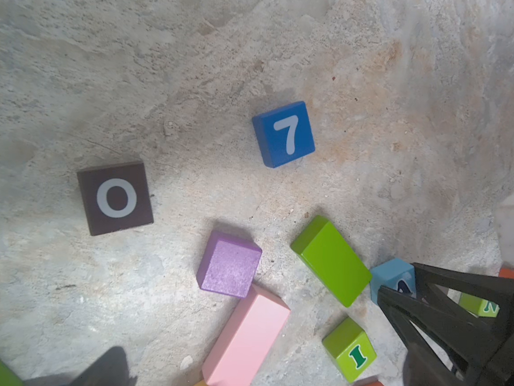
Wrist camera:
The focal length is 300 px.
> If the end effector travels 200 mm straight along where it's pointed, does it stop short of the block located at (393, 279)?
no
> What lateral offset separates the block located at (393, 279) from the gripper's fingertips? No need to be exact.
That's 0.09 m right.
